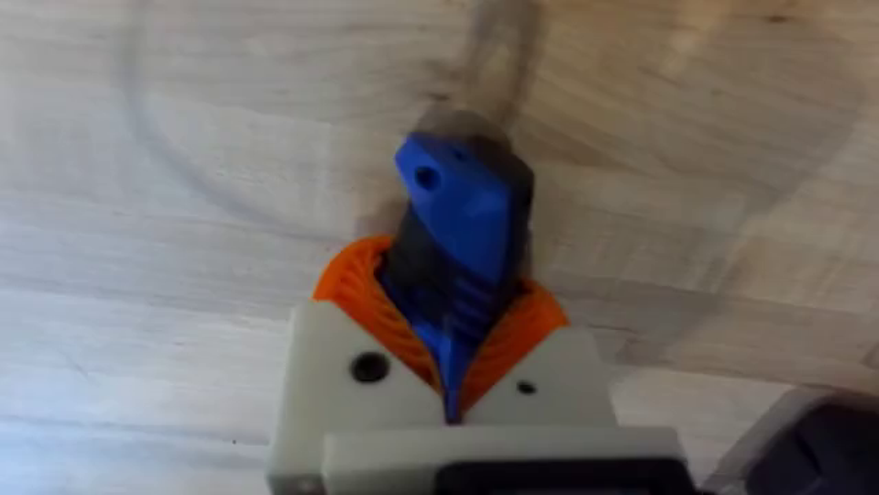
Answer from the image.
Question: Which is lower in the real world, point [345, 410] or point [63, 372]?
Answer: Point [63, 372]

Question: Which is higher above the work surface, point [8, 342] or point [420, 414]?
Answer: Point [420, 414]

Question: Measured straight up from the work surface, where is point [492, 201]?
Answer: 4.3 cm

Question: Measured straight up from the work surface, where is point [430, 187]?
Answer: 3.7 cm

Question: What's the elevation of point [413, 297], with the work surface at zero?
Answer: 4.5 cm

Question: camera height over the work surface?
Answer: 16.5 cm

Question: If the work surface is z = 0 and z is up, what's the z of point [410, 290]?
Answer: 4.3 cm

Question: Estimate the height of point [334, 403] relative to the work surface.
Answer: 9.2 cm

